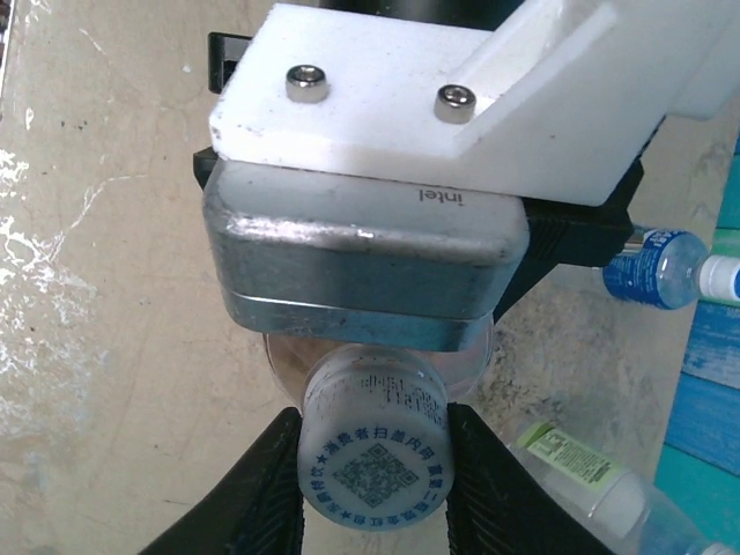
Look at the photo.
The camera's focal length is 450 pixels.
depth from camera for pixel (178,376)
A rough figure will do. 31 centimeters
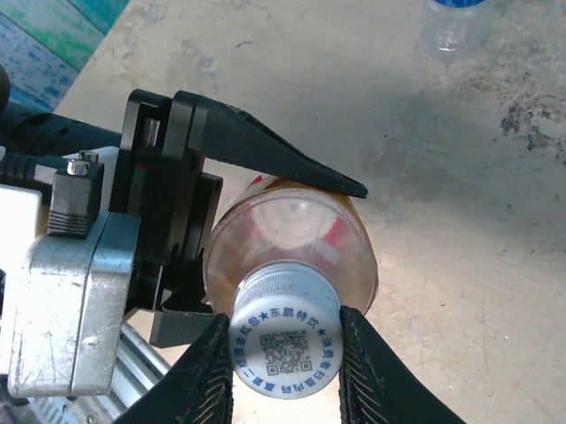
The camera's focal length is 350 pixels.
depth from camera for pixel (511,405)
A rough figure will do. 27 centimeters
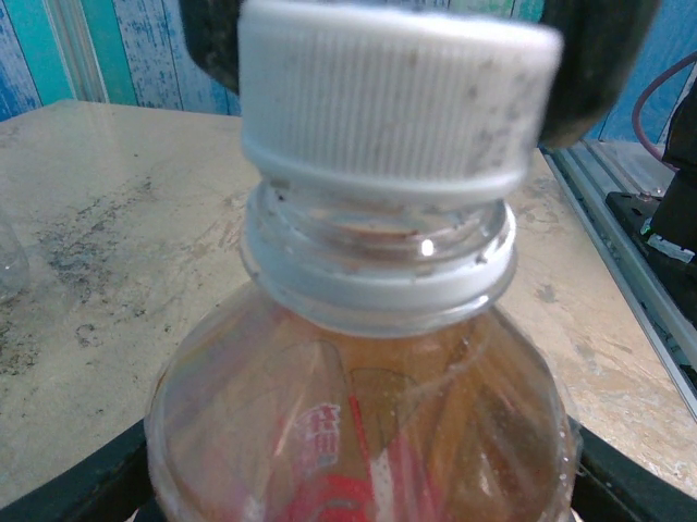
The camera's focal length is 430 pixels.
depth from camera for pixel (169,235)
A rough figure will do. 35 centimeters
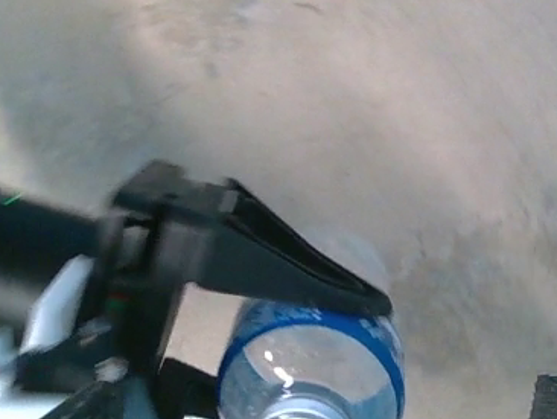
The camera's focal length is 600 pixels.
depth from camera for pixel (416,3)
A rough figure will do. 50 centimeters
